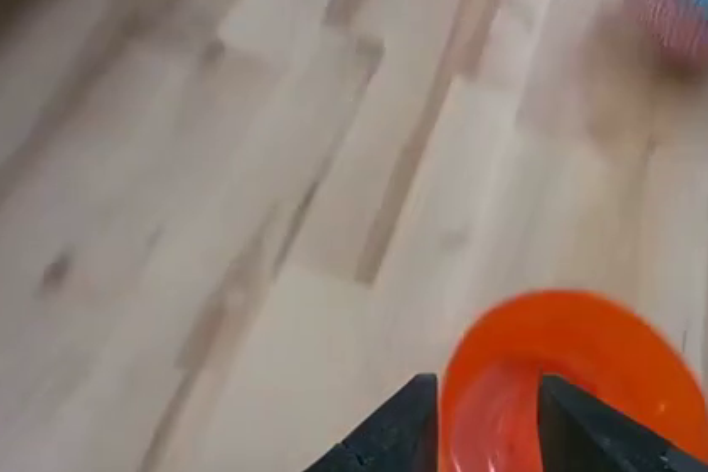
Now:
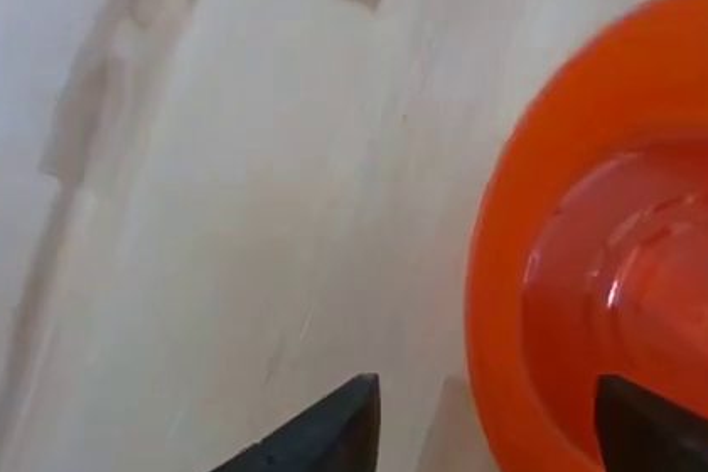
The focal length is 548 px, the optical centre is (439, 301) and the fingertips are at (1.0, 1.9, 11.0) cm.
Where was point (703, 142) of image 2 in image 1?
[534, 356]
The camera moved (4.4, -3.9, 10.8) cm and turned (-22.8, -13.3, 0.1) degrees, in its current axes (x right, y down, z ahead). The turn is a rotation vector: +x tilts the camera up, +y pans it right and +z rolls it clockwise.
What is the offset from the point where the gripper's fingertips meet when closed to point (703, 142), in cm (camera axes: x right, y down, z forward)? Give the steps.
In image 1: (534, 356)
Lens distortion: small, but there's too little parallax to triangulate reliably
Depth ≈ 11.5 cm
Right of the camera = (x - centre x) * depth / focal length = (703 - 439) * 11.5 / 548 = 5.5 cm
Down from the camera = (y - centre y) * depth / focal length = (142 - 301) * 11.5 / 548 = -3.3 cm
Offset = (right, down, depth) - fingertips = (5.5, -3.3, 11.5) - (1.0, 1.9, 11.0) = (4.5, -5.2, 0.5) cm
Would closing now pinch that exact spot? no
